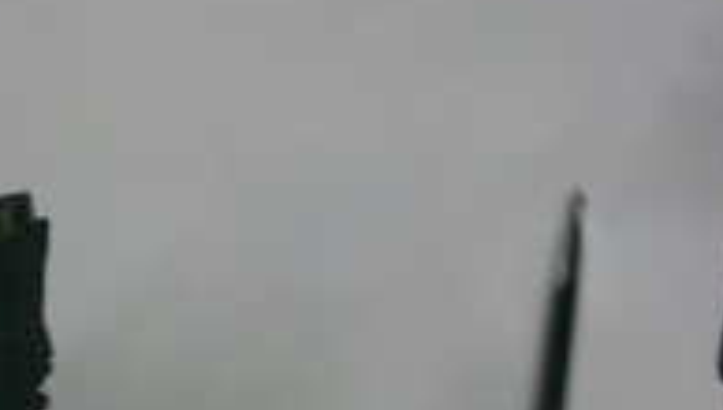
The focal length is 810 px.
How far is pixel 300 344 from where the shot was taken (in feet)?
0.62

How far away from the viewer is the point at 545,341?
198 mm

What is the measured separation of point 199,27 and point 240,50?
0.062 ft

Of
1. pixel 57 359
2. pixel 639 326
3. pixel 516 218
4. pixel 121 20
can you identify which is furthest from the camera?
pixel 121 20

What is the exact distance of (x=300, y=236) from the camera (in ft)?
0.70

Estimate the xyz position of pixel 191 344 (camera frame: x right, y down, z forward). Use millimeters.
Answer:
(-40, 32, 186)

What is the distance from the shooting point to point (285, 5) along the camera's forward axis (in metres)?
0.29

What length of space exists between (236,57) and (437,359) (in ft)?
0.41

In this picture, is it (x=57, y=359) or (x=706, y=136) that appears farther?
(x=706, y=136)

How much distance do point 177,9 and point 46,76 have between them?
54mm

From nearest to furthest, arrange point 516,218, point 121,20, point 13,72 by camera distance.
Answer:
point 516,218
point 13,72
point 121,20

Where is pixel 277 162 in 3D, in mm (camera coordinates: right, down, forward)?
(-24, -12, 232)

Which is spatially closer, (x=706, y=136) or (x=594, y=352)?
(x=594, y=352)

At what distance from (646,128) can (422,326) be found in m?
0.11

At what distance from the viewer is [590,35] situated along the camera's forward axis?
292 millimetres

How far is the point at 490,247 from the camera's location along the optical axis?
0.712 feet

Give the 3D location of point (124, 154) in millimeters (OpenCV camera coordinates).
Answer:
(-67, -14, 226)

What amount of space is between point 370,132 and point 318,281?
0.195 feet

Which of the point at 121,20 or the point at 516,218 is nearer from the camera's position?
the point at 516,218

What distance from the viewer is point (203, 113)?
9.55 inches

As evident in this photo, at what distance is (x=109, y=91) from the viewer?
9.66 inches

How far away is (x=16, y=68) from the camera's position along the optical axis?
248 millimetres

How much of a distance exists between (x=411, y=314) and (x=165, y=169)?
0.08 meters
